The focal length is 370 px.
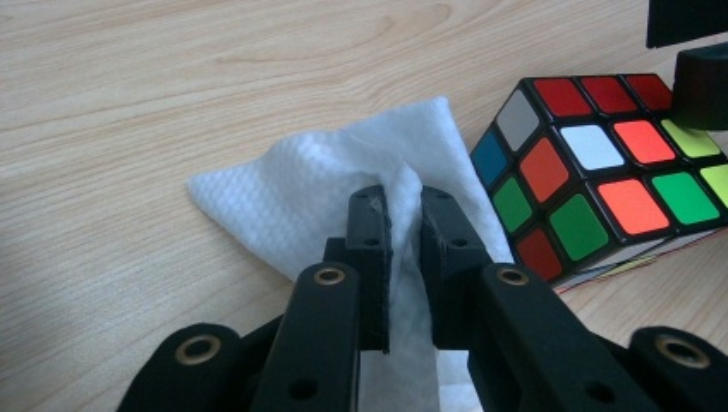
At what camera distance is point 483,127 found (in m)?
0.177

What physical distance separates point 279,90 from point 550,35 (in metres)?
0.173

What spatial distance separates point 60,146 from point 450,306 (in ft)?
0.486

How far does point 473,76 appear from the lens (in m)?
0.194

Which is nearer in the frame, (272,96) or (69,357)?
(69,357)

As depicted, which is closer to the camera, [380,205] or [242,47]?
[380,205]

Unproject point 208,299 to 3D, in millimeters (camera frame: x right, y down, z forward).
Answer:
(-49, 30, 118)

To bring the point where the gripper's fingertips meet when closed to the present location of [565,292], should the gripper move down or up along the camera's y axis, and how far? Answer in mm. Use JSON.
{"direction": "down", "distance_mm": 26}

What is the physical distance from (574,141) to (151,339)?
0.138 metres

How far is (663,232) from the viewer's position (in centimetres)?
9.8

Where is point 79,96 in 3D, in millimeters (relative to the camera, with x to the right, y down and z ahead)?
(-112, -43, 146)

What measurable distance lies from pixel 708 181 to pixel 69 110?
0.719ft

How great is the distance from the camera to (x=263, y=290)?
0.122 meters

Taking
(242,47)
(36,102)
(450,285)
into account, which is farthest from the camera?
(242,47)

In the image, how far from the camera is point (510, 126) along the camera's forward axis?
5.15 inches

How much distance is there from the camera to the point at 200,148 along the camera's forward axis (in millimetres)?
144

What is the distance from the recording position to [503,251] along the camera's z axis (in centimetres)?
9.0

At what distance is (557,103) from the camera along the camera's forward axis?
117 mm

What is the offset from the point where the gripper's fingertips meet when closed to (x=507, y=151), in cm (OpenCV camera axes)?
(4.2, -2.7, 2.1)

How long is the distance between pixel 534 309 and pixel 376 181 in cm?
4.5

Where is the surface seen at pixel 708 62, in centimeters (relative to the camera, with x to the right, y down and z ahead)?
(8.8, -3.7, 9.5)

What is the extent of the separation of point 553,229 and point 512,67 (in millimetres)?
123

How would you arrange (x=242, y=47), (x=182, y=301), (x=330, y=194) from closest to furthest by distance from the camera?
(x=330, y=194) → (x=182, y=301) → (x=242, y=47)

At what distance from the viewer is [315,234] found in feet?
0.302

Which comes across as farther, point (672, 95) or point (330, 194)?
point (672, 95)

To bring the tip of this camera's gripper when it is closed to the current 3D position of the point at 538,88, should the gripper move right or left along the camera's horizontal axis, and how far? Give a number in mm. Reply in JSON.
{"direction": "right", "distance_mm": 47}

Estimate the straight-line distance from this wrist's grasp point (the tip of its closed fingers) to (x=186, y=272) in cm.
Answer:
6.9
